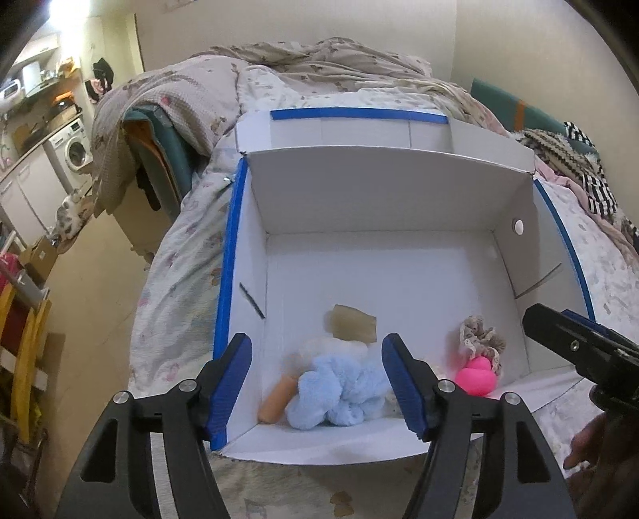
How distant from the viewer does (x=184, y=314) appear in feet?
0.865

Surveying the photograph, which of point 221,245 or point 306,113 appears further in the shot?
point 306,113

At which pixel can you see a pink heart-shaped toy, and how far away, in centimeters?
[477, 375], 18.1 centimeters

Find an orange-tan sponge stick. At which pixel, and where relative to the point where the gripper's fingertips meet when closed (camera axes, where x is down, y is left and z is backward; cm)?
(277, 401), offset (8.0, 3.5, -6.4)

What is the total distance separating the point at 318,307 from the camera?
0.255 m

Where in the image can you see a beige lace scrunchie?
(481,339)

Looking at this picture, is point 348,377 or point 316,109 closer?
point 348,377

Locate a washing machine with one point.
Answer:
(74,149)

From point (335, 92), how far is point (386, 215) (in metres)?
1.058

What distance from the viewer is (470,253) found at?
28.2cm

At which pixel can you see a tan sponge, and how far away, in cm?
(354,327), 23.0 cm

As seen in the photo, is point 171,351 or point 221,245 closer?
point 171,351

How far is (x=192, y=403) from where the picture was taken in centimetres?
6.6

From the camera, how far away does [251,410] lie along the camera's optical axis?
0.170 meters

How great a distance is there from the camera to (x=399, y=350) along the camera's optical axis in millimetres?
97

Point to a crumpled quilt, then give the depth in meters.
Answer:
(319, 67), 0.968 meters

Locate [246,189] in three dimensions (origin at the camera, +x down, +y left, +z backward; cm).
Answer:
(-6.8, 5.9, -19.1)

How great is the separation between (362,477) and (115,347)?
104.0 cm

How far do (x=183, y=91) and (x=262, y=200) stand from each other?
0.374 meters

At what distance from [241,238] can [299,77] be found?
1266mm

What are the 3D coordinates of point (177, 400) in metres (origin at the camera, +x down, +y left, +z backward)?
(0.042, 0.046, -0.064)

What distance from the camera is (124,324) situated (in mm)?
782

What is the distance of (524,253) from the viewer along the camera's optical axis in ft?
0.764
